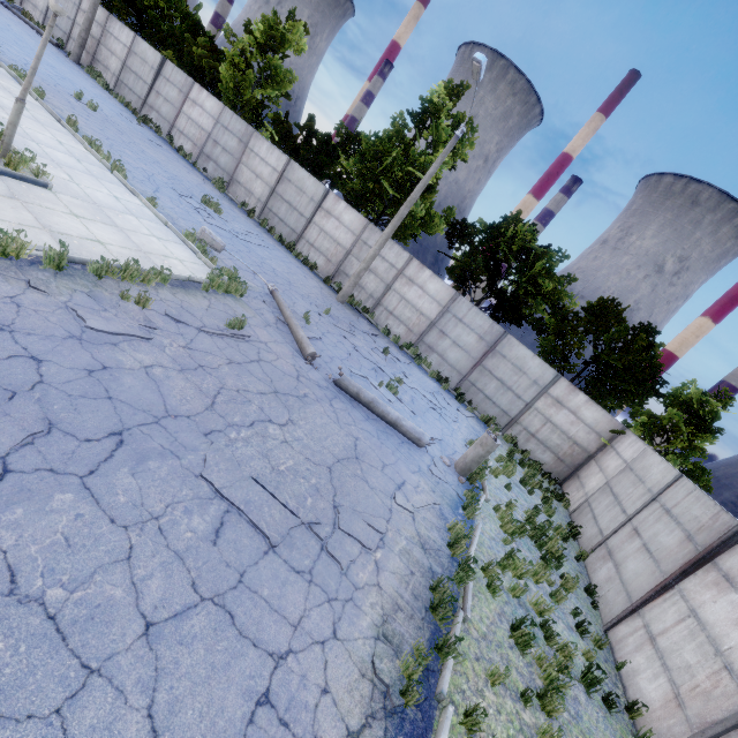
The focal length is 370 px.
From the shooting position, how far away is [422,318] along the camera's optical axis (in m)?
18.1

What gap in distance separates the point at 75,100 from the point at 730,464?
111m

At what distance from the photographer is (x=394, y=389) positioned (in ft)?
39.5

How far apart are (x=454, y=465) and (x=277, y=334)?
6128mm

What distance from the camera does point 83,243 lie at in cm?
751

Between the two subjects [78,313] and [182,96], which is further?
[182,96]

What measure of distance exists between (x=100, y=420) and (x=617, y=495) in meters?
14.2

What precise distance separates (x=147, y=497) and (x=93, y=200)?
9040mm

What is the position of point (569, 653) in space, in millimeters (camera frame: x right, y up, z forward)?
(3624, -5148, 6684)

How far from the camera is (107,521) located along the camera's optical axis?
3719mm

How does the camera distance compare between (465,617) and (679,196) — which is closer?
(465,617)

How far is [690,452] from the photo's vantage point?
15.2 metres

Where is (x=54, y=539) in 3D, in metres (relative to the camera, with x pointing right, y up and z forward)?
(-2.84, -1.53, 3.33)

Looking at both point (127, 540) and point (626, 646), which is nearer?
point (127, 540)

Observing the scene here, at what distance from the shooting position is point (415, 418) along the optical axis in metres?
11.8

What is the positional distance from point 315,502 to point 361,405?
4.25 metres

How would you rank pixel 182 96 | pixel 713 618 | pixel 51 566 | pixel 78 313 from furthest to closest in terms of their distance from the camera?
pixel 182 96, pixel 713 618, pixel 78 313, pixel 51 566

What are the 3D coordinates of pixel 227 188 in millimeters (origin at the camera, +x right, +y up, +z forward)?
(-8242, 10530, 21531)

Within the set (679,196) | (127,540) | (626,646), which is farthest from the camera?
(679,196)

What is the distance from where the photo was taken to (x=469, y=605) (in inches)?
235

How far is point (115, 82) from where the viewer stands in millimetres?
23906

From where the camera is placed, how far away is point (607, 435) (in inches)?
619

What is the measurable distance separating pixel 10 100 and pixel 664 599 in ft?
71.9
